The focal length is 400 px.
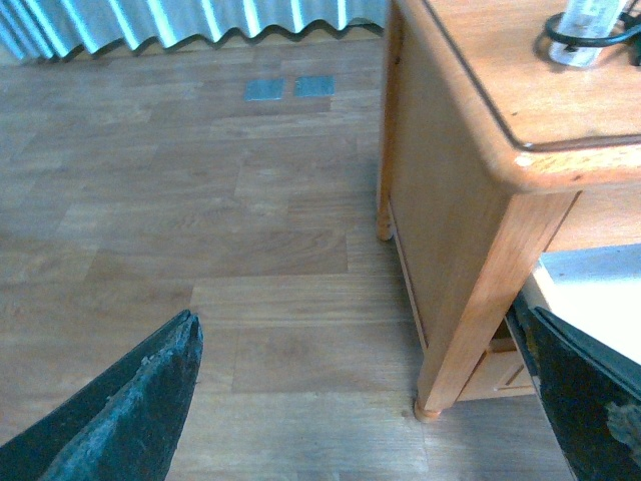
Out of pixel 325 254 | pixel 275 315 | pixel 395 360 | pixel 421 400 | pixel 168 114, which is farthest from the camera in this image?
pixel 168 114

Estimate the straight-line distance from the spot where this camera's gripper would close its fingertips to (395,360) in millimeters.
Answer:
609

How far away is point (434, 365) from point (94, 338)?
0.63 meters

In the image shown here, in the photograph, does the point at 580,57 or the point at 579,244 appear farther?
the point at 579,244

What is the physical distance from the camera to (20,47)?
1539mm

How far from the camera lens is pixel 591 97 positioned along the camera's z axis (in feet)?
0.70

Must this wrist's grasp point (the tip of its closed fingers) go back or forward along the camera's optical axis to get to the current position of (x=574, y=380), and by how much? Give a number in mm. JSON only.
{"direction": "back", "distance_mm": 21}

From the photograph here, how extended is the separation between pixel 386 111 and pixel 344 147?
1.650 ft

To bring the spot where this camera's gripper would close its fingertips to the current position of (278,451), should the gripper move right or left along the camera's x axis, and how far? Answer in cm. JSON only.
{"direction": "left", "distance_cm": 7.1}

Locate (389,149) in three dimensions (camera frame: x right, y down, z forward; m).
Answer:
(0.111, -0.157, 0.649)

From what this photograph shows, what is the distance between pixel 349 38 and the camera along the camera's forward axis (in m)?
1.55

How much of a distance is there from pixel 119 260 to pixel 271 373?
17.75 inches

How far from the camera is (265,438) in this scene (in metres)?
0.61

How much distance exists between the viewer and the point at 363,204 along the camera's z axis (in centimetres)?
93.1

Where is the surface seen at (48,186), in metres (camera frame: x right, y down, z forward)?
(-0.734, -0.161, 1.068)

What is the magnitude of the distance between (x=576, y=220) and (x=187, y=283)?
0.73 metres

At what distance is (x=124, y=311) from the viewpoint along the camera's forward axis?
2.576ft

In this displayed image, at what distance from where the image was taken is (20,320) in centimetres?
79.0

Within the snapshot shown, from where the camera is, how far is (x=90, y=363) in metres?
0.72

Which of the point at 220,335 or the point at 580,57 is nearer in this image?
the point at 580,57

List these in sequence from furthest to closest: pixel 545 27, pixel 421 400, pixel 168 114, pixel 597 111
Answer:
pixel 168 114, pixel 421 400, pixel 545 27, pixel 597 111

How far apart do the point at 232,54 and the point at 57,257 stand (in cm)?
103.0

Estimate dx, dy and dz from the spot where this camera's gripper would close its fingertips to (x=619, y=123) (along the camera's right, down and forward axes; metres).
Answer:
(0.141, -0.083, 0.097)

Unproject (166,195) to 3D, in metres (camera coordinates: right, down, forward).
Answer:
(-0.388, -0.127, 1.005)

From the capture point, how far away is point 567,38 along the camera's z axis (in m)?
0.22

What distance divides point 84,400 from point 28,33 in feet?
6.36

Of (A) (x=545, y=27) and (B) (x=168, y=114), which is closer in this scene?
(A) (x=545, y=27)
